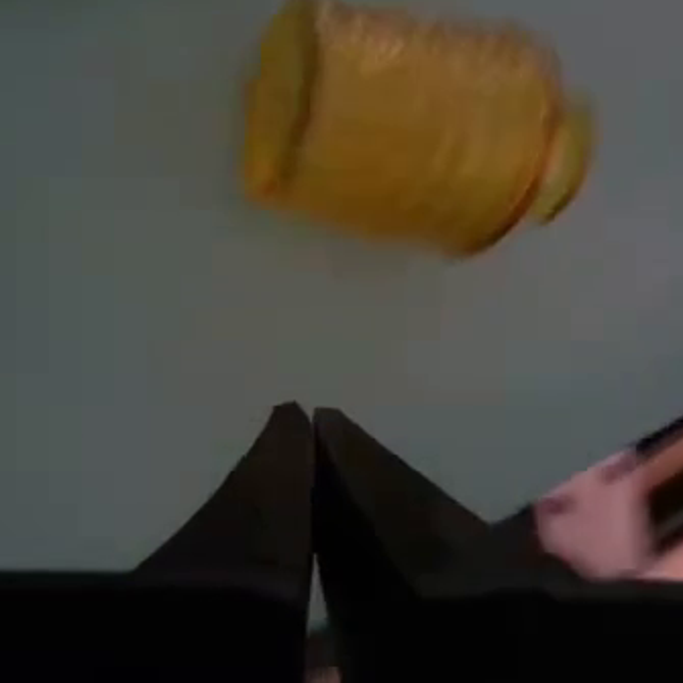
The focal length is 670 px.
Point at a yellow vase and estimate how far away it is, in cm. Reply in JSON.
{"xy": [418, 135], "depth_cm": 17.8}
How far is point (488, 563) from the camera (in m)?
0.059
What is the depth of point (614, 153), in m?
0.277
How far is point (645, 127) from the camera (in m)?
0.282
